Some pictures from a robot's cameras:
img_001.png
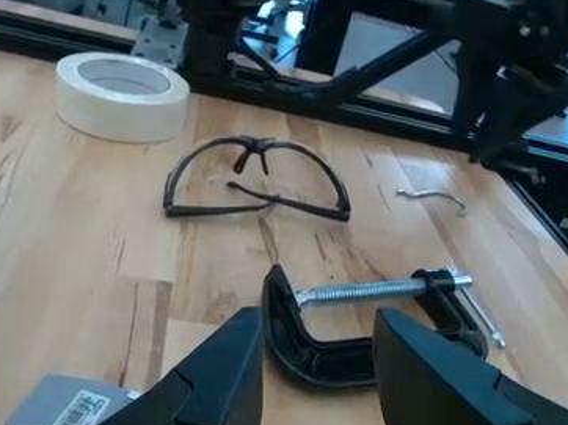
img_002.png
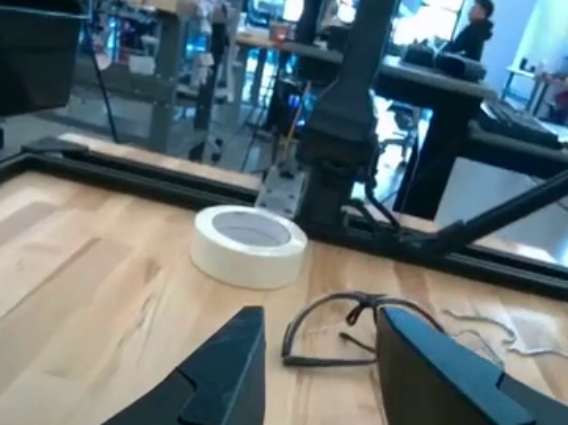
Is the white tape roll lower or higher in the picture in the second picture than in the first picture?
lower
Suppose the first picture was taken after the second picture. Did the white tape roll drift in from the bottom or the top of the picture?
the bottom
